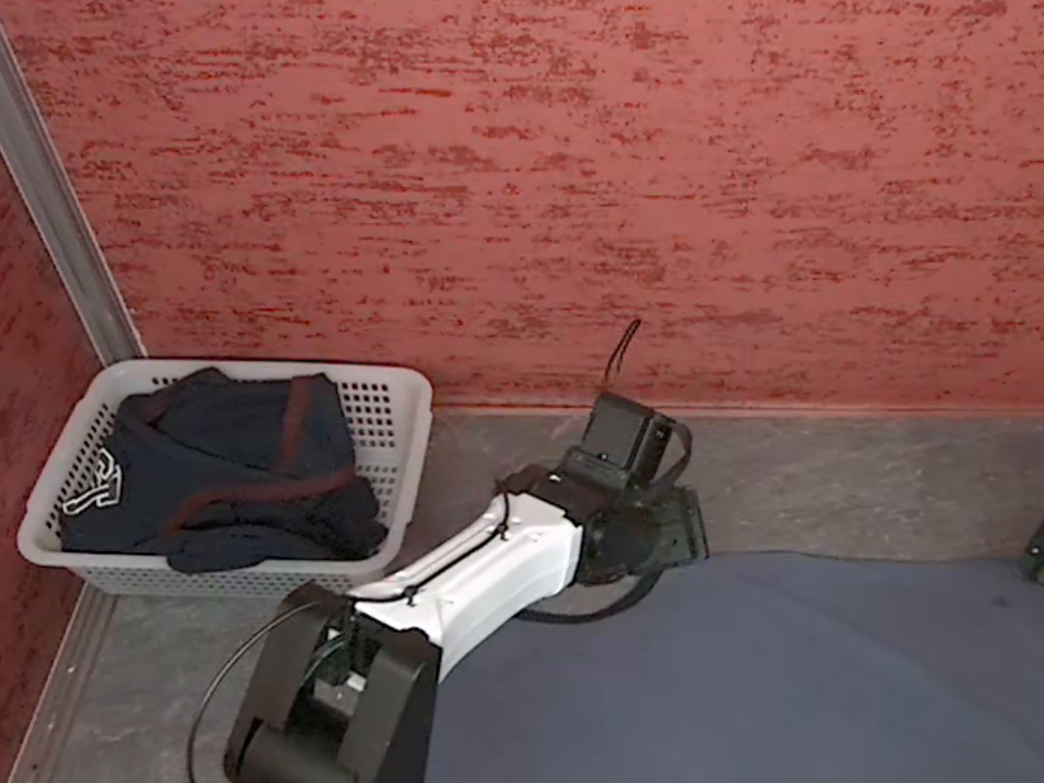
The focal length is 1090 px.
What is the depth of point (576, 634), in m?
1.058
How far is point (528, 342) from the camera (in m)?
1.191
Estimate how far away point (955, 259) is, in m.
1.115
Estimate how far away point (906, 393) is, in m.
1.262
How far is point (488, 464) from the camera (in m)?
1.201
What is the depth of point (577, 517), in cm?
72.8
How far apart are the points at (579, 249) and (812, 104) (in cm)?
26.6
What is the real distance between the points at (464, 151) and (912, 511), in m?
0.583
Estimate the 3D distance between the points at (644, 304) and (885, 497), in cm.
33.1
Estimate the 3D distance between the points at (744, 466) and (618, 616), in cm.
25.0
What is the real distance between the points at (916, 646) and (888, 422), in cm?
31.0
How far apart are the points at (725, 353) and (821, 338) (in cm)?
10.6
